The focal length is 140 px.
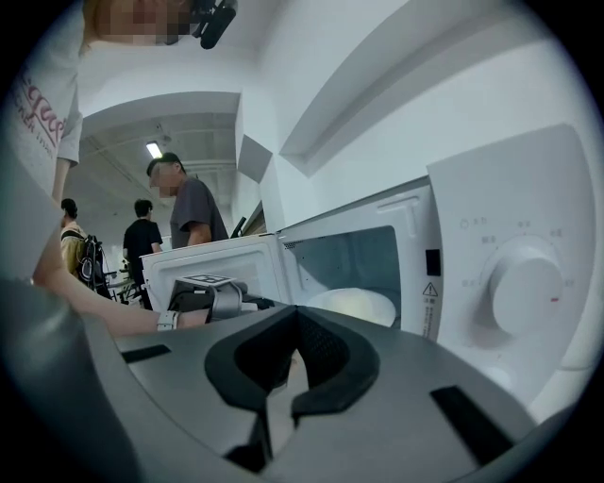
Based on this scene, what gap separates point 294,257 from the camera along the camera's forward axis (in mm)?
379

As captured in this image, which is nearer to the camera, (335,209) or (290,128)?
(335,209)

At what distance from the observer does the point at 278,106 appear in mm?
647

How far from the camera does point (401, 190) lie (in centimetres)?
10.6

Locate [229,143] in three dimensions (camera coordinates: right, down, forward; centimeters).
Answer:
(-146.3, -193.8, 244.3)

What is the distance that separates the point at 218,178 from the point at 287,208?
343.7cm

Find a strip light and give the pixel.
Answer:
[154, 149]

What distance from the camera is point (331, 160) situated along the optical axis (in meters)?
0.624

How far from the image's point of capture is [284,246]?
368 millimetres

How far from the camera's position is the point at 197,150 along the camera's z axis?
224.9 cm

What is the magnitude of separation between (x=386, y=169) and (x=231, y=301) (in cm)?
54.2

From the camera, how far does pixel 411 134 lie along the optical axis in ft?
1.003

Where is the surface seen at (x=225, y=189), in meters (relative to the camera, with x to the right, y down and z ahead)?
(-2.110, -1.359, 3.584)

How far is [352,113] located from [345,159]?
199mm

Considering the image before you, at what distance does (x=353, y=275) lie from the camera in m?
0.482

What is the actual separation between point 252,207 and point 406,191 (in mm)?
1854

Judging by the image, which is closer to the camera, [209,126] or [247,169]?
[247,169]

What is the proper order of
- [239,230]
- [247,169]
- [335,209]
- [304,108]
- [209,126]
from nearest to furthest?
[335,209], [304,108], [247,169], [239,230], [209,126]
